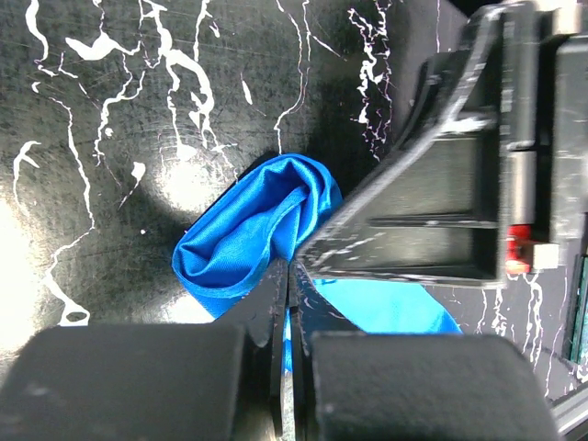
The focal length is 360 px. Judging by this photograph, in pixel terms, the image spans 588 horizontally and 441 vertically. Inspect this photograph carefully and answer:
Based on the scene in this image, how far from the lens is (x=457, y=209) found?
0.141 meters

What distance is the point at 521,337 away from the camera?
0.315 metres

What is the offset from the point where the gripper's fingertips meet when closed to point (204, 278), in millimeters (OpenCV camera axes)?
(-36, 4, 1)

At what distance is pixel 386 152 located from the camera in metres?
0.207

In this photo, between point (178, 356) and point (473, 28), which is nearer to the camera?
point (178, 356)

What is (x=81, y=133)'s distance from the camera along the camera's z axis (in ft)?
0.450

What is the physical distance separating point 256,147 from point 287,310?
0.096 meters

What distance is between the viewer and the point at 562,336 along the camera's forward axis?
1.154 ft

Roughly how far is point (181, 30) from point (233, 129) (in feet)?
0.146

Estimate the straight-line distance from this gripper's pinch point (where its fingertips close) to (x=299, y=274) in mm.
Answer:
26

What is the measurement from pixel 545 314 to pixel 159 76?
37.0 cm

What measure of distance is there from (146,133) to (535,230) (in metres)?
0.159

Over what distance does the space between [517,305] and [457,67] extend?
0.250m

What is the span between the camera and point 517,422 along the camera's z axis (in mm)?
30

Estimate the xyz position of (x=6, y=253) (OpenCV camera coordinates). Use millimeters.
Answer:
(-108, 11, 133)

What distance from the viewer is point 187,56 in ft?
0.491

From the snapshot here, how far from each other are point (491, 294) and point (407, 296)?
0.109 metres

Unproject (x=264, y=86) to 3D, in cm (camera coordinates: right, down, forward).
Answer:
(-1.5, -6.4, 16.7)

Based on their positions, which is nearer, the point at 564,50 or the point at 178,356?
the point at 178,356

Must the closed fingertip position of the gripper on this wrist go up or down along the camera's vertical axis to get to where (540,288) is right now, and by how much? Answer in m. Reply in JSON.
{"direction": "down", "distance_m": 0.038}

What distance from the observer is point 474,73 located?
0.125m

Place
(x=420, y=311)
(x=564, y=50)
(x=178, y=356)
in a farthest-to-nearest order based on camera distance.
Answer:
1. (x=420, y=311)
2. (x=564, y=50)
3. (x=178, y=356)

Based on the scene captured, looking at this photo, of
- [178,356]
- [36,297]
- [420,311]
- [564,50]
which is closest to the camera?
[178,356]

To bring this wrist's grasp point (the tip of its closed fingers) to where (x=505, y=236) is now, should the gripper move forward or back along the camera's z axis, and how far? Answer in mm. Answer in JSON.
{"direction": "back", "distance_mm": 20}

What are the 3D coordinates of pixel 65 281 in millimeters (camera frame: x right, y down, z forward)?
(-93, 23, 143)

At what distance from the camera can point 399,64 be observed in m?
0.201
